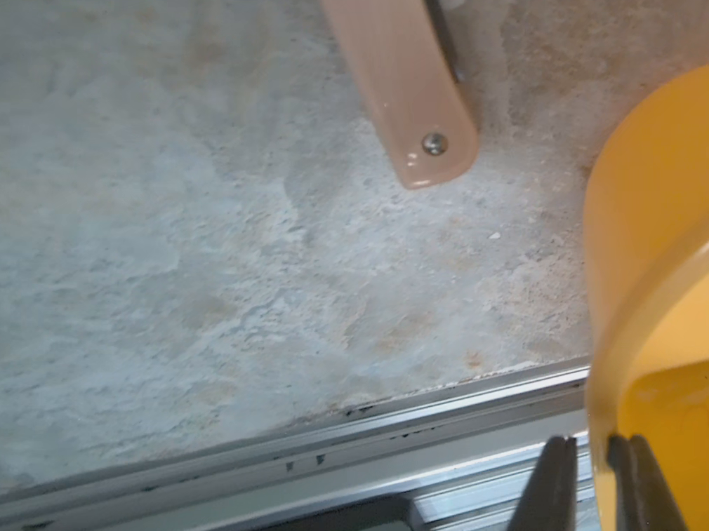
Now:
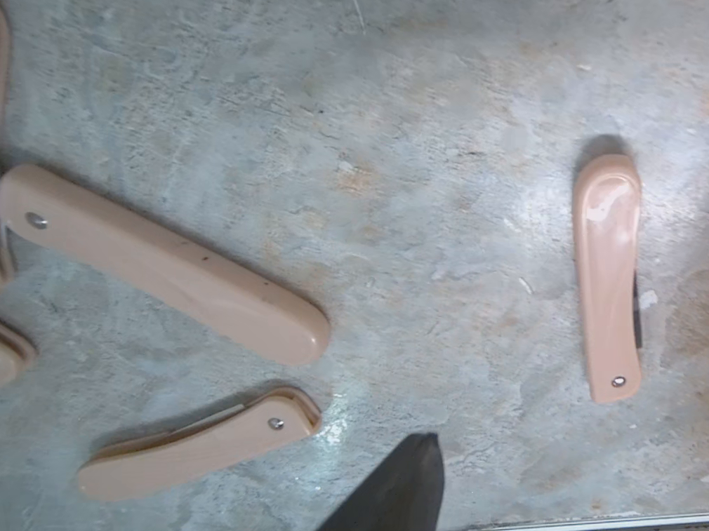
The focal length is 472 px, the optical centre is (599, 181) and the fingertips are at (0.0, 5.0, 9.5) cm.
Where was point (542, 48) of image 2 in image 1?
out of view
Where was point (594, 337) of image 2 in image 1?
[353, 48]
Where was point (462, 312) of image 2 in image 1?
[99, 37]
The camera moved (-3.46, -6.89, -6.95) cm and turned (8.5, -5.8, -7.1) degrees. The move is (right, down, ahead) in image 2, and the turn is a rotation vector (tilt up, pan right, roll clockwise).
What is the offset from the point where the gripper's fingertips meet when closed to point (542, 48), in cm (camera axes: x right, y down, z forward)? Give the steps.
Match in image 1: out of view, so can't triangulate
Estimated depth ≈ 13.8 cm
Right of the camera ≈ -1.7 cm
Down from the camera ≈ -3.7 cm
From the fingertips = (right, down, depth) - fingertips = (-1.7, -3.7, 13.8) - (0.0, 5.0, 9.5) = (-1.7, -8.7, 4.3) cm
Between the fingers? no
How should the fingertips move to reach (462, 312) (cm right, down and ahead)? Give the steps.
Match in image 1: (99, 37)
Lens distortion: small
Without the rotation = (99, 37) rotated by (-8.5, 5.8, 7.1) degrees = (221, 70)
Shift in y = 70 - 312 = -242 px
Pixels from centre = 70 - 181 = -111 px
Depth = (focal length * move down - pixels from centre * move ahead) / shift = (472 * (-6.89) - (-111) * (-6.95)) / (-242) = (-3252.08 - 771.45) / (-242) = -4023.53 / (-242) = 16.6 cm
Right of the camera ≈ -4.8 cm
Down from the camera ≈ 4.3 cm
From the fingertips = (right, down, depth) - fingertips = (-4.8, 4.3, 16.6) - (0.0, 5.0, 9.5) = (-4.8, -0.7, 7.1) cm
Between the fingers? no
